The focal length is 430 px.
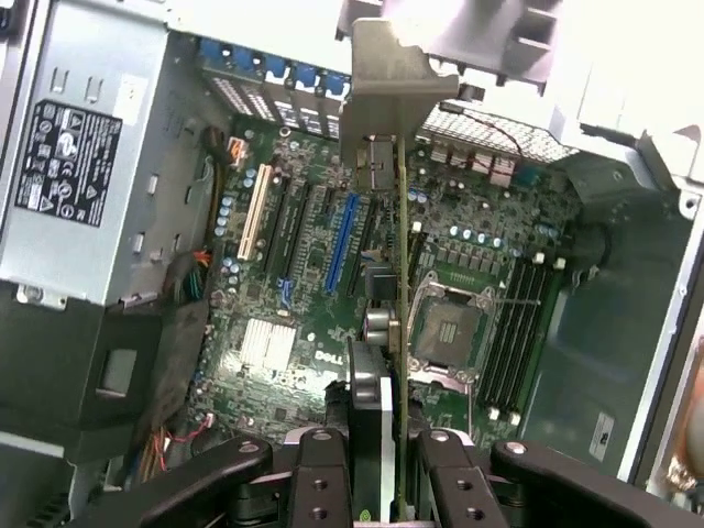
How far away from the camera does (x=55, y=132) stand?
0.802 feet

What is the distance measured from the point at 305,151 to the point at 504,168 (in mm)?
175

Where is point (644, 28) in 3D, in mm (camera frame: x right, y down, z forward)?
(281, -232, 411)

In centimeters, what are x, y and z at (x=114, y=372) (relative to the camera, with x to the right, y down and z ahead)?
(-14.8, 6.5, 26.9)

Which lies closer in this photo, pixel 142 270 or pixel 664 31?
pixel 142 270

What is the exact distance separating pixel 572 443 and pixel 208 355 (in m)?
0.313

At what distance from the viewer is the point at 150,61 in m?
0.244

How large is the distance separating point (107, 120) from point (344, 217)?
0.199m

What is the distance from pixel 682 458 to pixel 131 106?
0.563 metres

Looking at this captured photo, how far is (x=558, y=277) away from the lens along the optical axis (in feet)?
1.301

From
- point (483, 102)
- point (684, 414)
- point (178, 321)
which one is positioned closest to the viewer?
point (483, 102)

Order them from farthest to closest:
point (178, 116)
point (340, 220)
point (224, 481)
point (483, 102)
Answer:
point (340, 220), point (178, 116), point (483, 102), point (224, 481)

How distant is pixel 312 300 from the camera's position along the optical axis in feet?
1.307

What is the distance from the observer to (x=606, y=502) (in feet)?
0.264

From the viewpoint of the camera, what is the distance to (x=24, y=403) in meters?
0.253

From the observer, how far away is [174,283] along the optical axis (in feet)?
1.074

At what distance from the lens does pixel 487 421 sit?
0.406 m

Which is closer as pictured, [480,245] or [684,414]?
[480,245]

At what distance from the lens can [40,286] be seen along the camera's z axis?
248mm

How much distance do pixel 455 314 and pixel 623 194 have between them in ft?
0.546

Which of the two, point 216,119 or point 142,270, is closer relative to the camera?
point 142,270

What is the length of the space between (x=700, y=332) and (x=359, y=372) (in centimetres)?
23.6

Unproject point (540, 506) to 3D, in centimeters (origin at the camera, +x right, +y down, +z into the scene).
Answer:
(4.2, 5.2, 9.4)
